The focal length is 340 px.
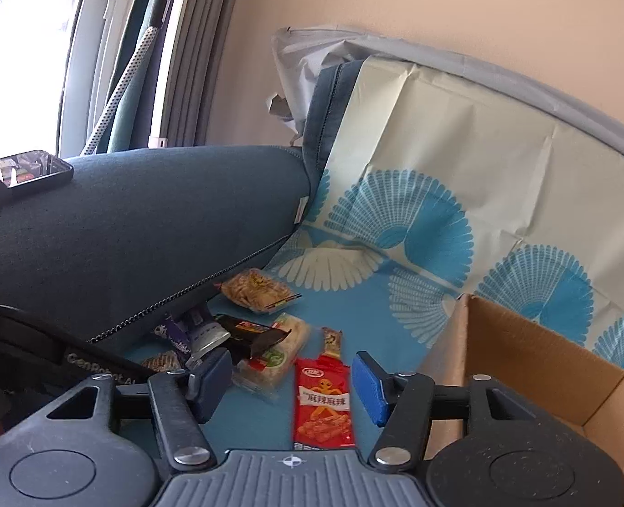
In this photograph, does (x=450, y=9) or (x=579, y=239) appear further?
(x=450, y=9)

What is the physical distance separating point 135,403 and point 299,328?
0.311m

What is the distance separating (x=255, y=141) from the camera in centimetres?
93.6

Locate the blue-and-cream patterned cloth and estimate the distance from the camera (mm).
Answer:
(434,209), 562 mm

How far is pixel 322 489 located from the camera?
0.152ft

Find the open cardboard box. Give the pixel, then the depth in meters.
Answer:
(538,364), 0.327 meters

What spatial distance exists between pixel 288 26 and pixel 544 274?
2.856 ft

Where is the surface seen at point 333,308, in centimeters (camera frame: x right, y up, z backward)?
(3.2, -7.8, -48.7)

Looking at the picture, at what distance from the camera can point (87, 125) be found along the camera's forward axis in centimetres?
83.6

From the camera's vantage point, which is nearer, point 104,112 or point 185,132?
point 104,112

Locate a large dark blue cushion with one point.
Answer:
(137, 227)

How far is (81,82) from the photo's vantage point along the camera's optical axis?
2.468 ft

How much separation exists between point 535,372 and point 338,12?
35.55 inches

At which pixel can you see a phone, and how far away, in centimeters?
(30,168), 21.5 centimeters

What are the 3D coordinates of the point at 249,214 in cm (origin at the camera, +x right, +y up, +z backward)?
(-8.5, 5.3, -45.9)

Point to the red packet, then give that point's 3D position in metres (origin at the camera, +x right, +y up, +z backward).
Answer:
(323, 405), at (0.012, -0.148, -0.311)

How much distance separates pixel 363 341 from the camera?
0.435 metres

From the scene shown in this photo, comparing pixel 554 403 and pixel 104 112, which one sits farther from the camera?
pixel 104 112

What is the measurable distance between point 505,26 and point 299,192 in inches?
26.42

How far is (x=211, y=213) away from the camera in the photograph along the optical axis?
1.253ft

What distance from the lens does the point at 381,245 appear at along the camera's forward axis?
55.8 centimetres

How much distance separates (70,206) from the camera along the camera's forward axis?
0.756ft
